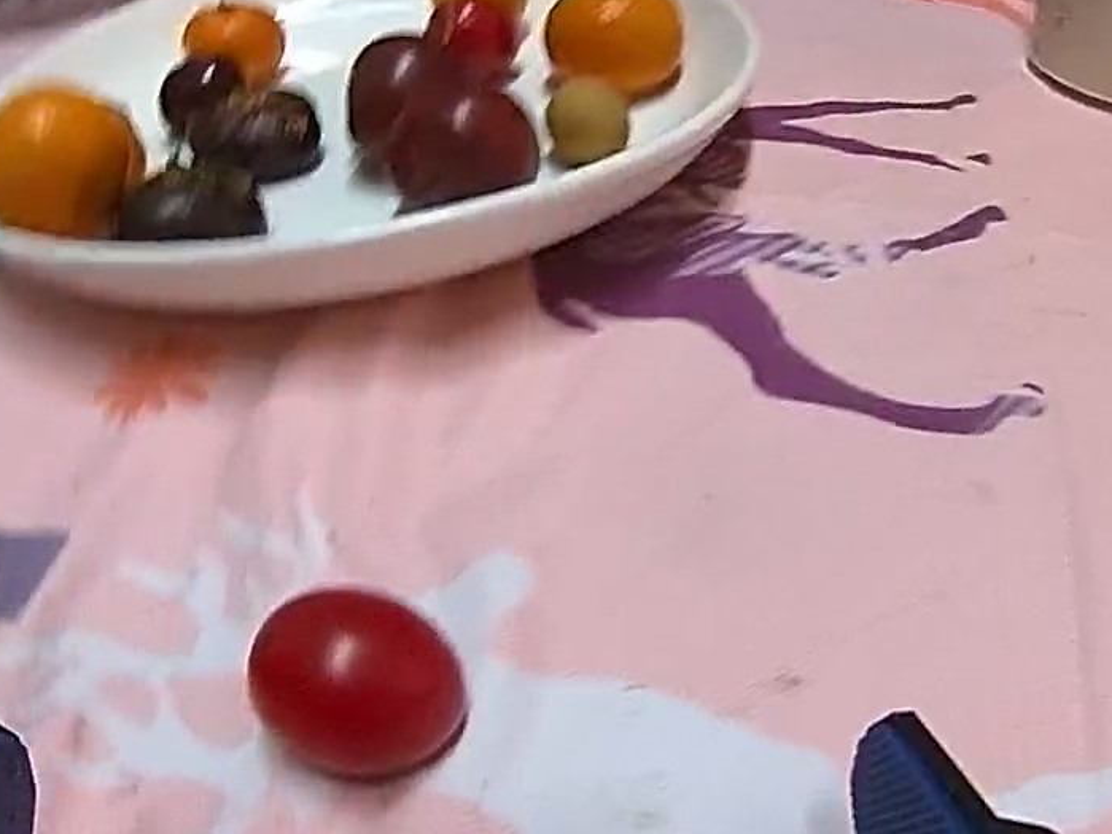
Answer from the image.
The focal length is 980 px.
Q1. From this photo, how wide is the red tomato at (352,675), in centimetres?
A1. 3.3 cm

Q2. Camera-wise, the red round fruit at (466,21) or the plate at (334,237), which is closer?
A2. The plate is nearer the lens.

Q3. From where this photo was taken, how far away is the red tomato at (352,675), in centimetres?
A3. The red tomato at (352,675) sits about 14.1 cm away.

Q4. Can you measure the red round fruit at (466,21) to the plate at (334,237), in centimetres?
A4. I'd say 14.6 cm.

